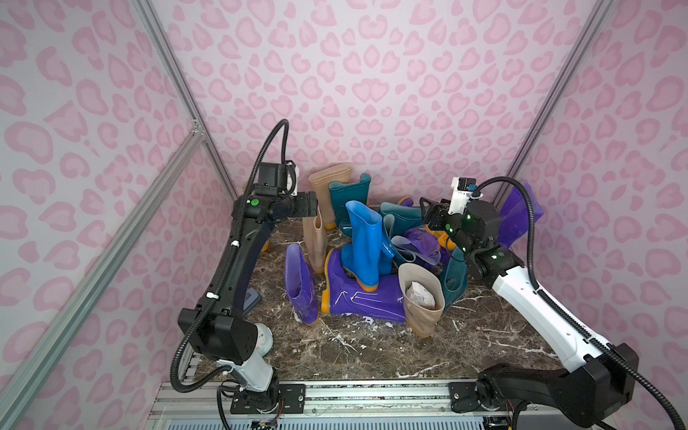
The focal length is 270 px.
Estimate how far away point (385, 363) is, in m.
0.81
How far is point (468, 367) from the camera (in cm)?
80.6
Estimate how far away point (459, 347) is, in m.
0.84
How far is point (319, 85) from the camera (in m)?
0.88
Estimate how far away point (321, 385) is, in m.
0.79
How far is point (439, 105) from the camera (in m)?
0.93
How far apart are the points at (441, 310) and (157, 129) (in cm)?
92.9
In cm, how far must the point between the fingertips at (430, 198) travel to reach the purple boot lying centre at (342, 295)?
41.6
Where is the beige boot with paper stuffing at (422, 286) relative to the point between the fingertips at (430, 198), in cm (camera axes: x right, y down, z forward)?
-2.3, 24.7, -0.1
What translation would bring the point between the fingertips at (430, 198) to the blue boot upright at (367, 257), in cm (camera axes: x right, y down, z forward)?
-17.3, 17.1, 6.2
